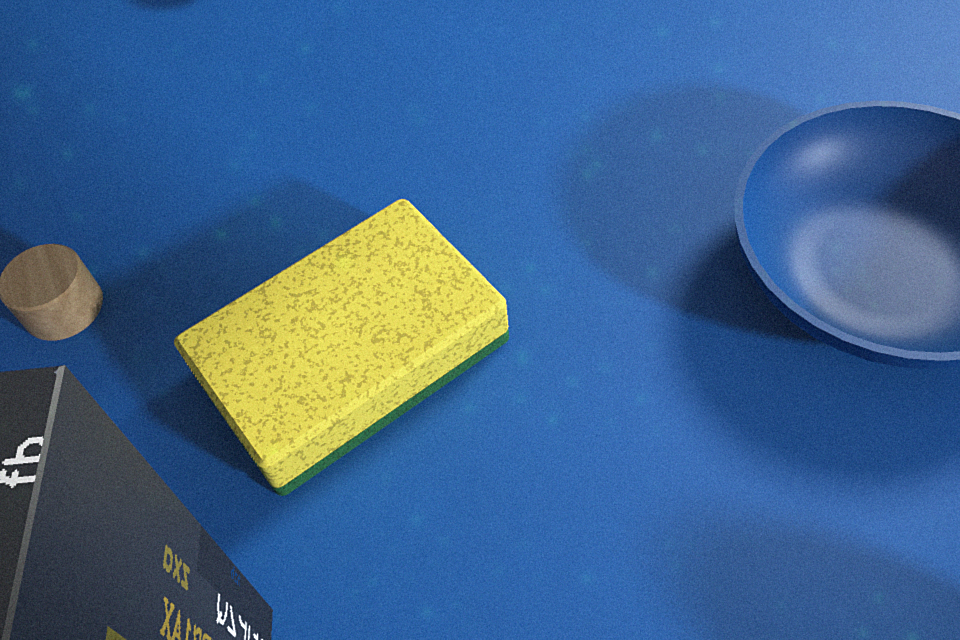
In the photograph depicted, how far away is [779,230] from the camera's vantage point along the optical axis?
14.46 inches

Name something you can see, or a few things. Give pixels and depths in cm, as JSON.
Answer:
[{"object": "bowl", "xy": [860, 229], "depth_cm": 36.9}]

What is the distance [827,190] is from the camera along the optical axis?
378 mm

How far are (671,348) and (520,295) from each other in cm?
6.1

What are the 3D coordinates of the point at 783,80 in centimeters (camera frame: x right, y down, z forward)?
(13.5, -10.6, 42.3)

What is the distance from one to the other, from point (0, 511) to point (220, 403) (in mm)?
160

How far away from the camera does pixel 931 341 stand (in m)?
0.34

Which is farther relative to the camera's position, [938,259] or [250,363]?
[938,259]

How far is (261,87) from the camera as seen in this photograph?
44.7cm

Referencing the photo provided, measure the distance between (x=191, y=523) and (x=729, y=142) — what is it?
0.900 feet

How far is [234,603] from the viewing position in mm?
268

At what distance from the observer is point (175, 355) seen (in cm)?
36.6

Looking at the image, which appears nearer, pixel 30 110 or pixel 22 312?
pixel 22 312

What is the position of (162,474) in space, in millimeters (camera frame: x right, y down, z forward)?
(-113, 55, 338)

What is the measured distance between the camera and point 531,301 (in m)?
0.37

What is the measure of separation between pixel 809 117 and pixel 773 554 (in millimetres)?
169

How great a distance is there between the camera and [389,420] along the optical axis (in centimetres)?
34.0

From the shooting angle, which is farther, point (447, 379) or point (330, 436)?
point (447, 379)
